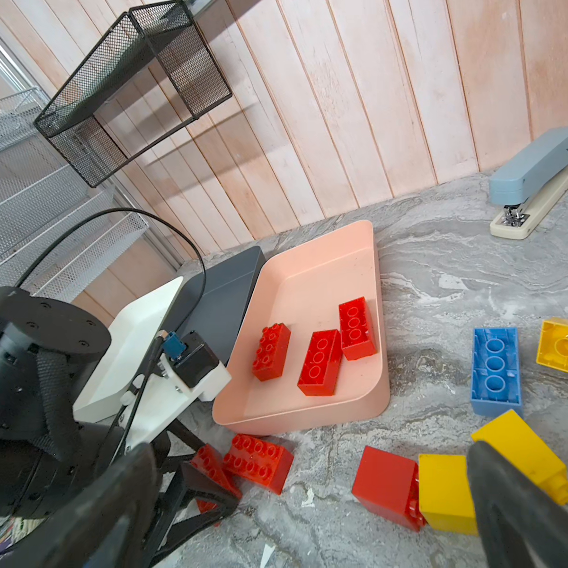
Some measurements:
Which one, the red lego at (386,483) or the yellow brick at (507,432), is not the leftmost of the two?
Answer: The yellow brick.
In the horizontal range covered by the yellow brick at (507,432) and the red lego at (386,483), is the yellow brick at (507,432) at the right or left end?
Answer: Right.
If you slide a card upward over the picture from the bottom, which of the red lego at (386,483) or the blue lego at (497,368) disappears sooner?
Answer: The red lego.
